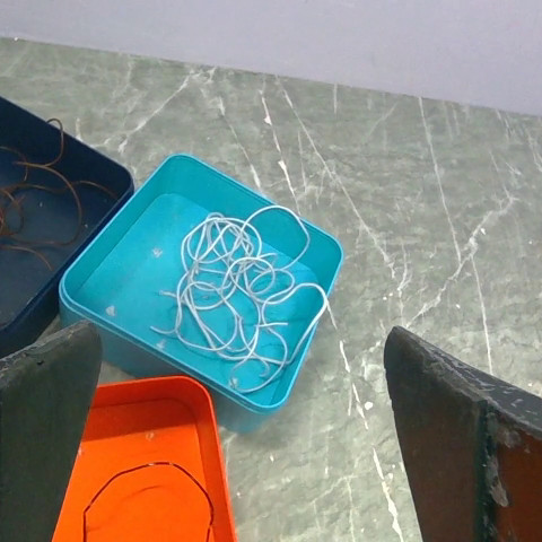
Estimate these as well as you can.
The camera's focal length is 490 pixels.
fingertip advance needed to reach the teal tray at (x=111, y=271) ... 0.183 m
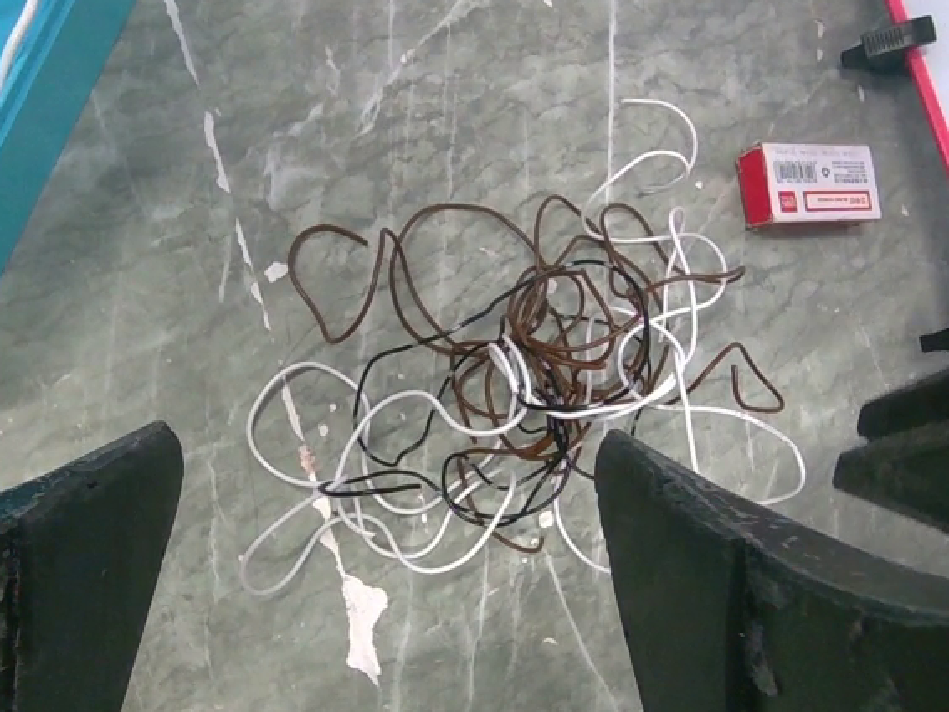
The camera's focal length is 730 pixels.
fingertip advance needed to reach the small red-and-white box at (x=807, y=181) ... 0.197 m
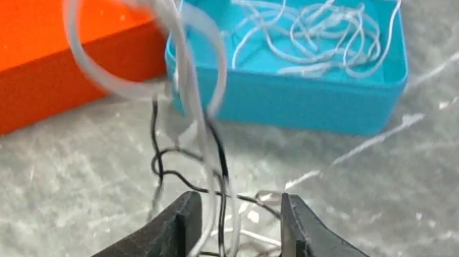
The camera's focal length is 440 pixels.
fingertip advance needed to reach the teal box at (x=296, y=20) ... 0.287 m
